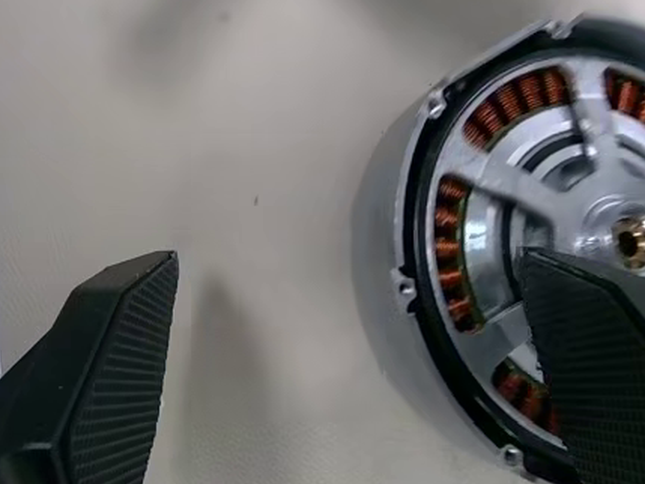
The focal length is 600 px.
(1) The point at (611, 93): less than 70 mm from camera?
Solution: no
(2) In this picture, how far from the camera is the rotor near (618, 245)? Tell me briefly.
Solution: 115 mm.
(3) Does the point at (572, 188) or the point at (367, 44) sit farther from the camera? Tell me briefly.
Solution: The point at (367, 44) lies farther out.
(4) Of the point at (480, 426) and the point at (176, 68), which one is farther from the camera? Tell me briefly.
Solution: The point at (176, 68), it's more distant.
(5) How much depth separates the point at (426, 152) from the point at (304, 54)? Tell me briefly.
Solution: By about 22 mm.
(6) how far apart the rotor near (618, 245) and the point at (572, 188)
Tell me briefly.
Solution: The distance is about 13 mm.
